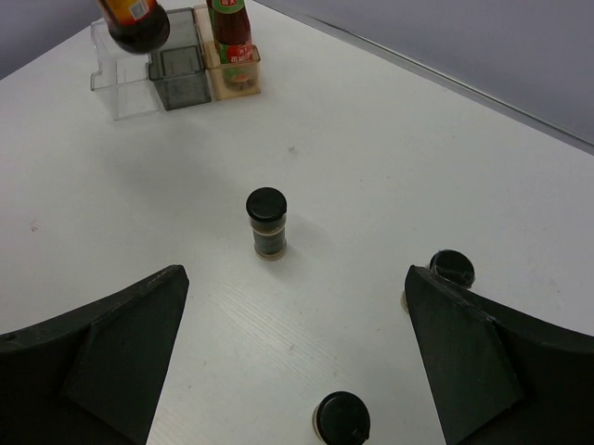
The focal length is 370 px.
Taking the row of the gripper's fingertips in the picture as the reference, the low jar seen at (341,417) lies below it.
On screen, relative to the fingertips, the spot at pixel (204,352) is lower.
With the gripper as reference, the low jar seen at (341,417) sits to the right.
